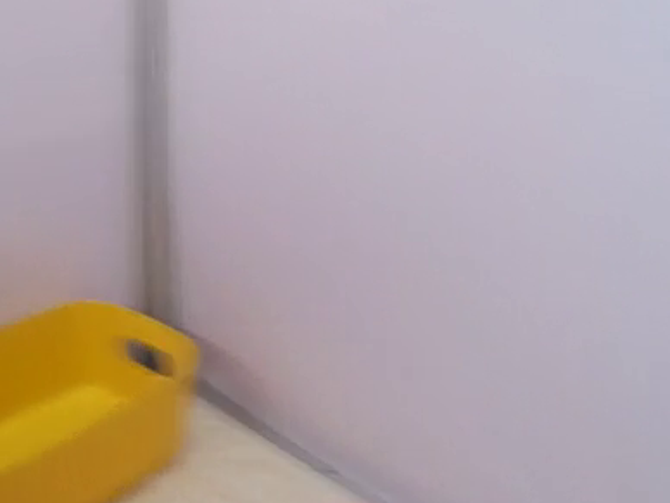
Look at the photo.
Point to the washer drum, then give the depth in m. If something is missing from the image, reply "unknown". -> unknown
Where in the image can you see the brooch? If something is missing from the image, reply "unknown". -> unknown
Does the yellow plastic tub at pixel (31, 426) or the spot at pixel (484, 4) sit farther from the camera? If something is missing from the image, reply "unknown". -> the yellow plastic tub at pixel (31, 426)
